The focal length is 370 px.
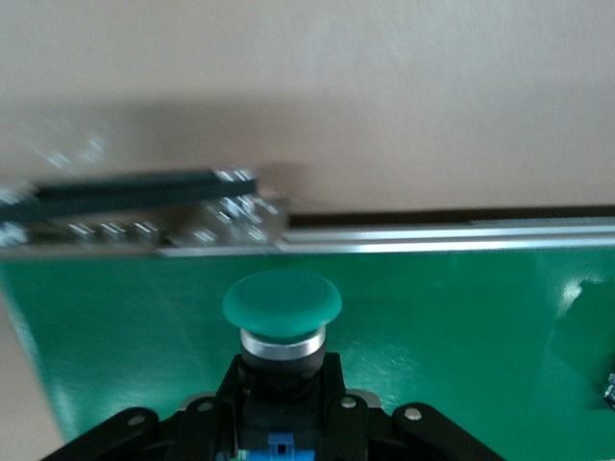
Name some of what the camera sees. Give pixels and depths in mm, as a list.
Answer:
- green-capped button (281,307): 120 mm

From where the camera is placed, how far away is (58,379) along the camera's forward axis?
19.3 centimetres

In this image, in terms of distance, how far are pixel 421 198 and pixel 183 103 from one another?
148 millimetres

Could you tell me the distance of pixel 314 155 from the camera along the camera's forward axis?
0.214m

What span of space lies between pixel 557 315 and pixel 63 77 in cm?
28.0

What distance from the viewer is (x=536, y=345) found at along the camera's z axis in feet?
0.621

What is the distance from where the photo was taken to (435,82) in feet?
0.657

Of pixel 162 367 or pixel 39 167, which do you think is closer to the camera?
pixel 162 367

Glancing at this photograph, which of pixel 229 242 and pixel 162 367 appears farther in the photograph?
pixel 162 367

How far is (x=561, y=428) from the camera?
216mm

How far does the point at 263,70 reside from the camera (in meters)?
0.195

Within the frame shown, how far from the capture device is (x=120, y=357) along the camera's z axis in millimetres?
187

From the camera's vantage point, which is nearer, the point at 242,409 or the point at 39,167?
the point at 242,409

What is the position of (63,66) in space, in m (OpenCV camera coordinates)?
(-0.128, -0.087, 0.191)

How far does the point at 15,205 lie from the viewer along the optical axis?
0.155 metres

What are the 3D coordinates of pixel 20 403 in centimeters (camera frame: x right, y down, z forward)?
(-22.5, 13.2, 28.8)

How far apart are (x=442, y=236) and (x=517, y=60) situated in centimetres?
10.9

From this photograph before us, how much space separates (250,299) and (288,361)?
24 mm
